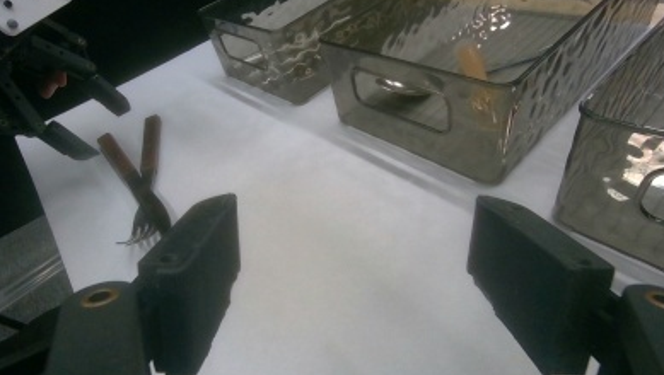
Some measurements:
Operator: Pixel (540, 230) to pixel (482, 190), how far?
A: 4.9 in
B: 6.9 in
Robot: B: 6.9 in
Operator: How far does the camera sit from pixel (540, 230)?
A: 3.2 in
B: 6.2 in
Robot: A: 3.2 in
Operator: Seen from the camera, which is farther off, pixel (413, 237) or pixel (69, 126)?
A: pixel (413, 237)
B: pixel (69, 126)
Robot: B: pixel (69, 126)
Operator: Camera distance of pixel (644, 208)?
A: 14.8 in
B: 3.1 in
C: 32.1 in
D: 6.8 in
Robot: D: 6.8 in
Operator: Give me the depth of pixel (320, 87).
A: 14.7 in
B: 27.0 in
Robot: A: 14.7 in
